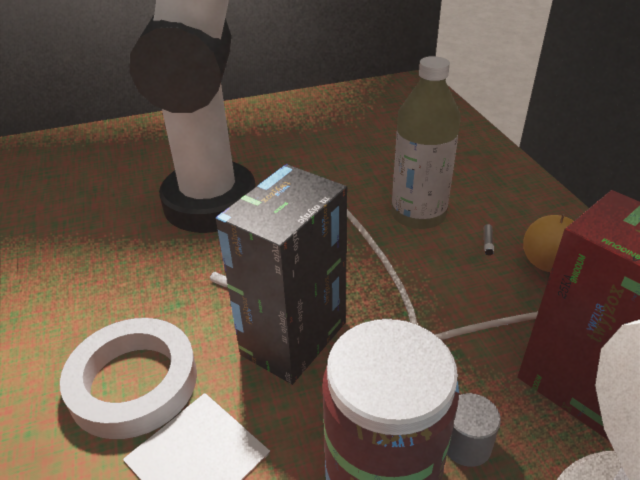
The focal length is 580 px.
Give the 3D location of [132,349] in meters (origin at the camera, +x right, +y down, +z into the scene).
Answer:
(-0.178, 0.104, 0.548)

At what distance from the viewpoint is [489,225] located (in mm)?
666

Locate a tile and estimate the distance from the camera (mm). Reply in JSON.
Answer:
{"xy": [198, 447], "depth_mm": 468}

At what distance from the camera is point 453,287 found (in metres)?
0.605

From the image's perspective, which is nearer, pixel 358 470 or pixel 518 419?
pixel 358 470

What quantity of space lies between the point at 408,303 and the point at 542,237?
0.154 m

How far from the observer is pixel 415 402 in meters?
0.337

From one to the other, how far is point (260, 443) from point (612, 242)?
307 mm

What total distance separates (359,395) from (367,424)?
1.7 centimetres

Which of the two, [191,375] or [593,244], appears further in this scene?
[191,375]

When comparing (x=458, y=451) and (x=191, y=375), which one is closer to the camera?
(x=458, y=451)

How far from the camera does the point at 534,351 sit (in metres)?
0.483

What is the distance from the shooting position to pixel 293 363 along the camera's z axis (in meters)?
0.500

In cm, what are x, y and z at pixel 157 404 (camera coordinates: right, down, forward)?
(-13.4, 13.6, 47.5)

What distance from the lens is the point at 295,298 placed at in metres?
0.459

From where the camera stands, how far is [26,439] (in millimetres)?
480

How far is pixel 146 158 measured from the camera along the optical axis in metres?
0.818

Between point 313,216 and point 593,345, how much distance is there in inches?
9.13

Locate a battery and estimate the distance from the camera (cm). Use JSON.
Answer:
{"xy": [488, 240], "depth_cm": 64.6}
